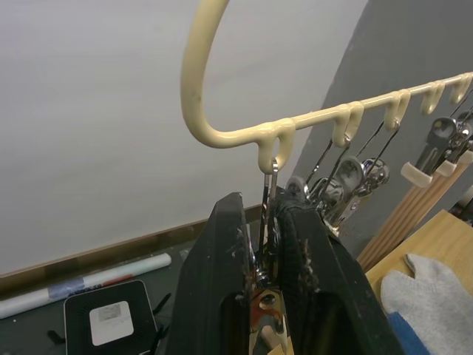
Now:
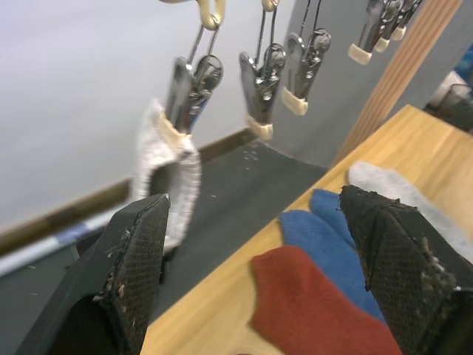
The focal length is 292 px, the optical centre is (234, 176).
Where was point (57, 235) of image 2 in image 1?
[50, 287]
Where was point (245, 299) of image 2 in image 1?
out of view
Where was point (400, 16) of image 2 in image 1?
[471, 141]
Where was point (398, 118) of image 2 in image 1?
[437, 227]
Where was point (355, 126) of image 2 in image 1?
[387, 226]
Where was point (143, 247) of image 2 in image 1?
on the gripper
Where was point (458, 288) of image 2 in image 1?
on the gripper
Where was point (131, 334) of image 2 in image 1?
on the gripper
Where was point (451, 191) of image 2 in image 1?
out of view
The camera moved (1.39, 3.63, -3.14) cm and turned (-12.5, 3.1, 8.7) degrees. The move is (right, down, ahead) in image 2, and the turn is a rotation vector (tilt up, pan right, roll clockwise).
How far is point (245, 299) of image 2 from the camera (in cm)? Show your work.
In image 1: out of view, so can't triangulate
Depth by eye ≈ 28.0 cm
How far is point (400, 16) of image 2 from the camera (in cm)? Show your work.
In image 1: (471, 141)
Lens distortion: small
With the camera's turn undone = (471, 141) rotated by (12.5, -3.1, -8.7) degrees = (447, 41)
Disparity in x = 447 - 400 = 47 px
Pixels from centre = 447 - 234 = 213 px
Depth = (focal length · move right - pixels from centre · move ahead) / disparity = (292 · 1.39 - 213 · (-3.14)) / 47 = (405.88 - (-668.82)) / 47 = 1074.7 / 47 = 22.9 cm
